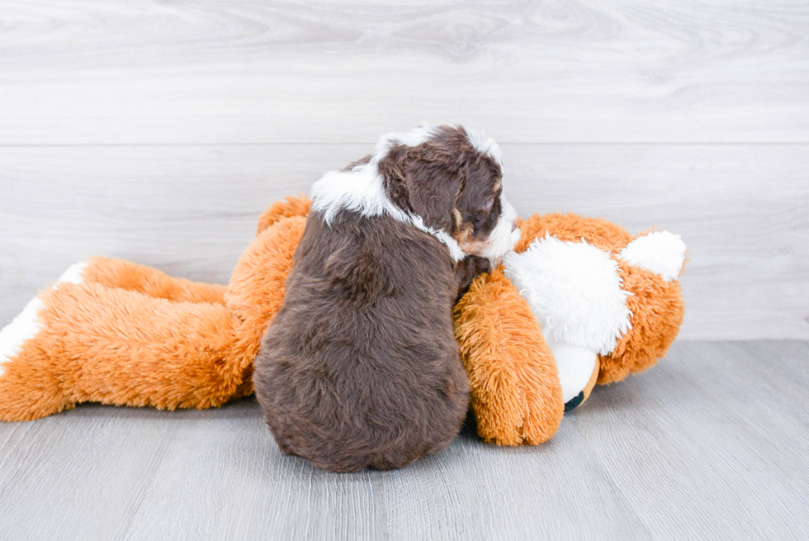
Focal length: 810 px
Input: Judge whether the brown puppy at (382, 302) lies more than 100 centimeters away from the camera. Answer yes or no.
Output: No
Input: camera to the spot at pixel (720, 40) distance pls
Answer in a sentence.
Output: The spot at pixel (720, 40) lies at roughly 88.7 centimeters from the camera.
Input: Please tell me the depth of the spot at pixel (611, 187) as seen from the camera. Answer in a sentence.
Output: The camera is separated from the spot at pixel (611, 187) by 92.1 centimeters.
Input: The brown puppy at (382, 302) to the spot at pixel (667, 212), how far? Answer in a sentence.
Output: Between the brown puppy at (382, 302) and the spot at pixel (667, 212), the distance is 42.3 centimeters.
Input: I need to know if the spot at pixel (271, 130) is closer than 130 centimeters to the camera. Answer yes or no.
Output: Yes
